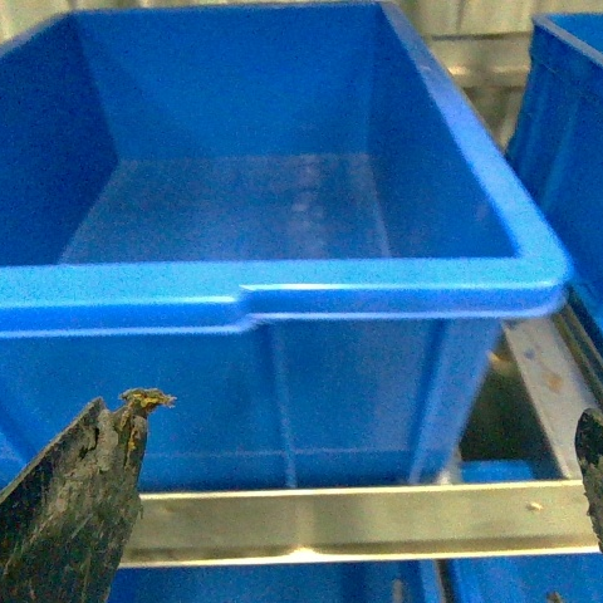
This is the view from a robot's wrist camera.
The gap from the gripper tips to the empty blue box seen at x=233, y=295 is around 7.3 centimeters.
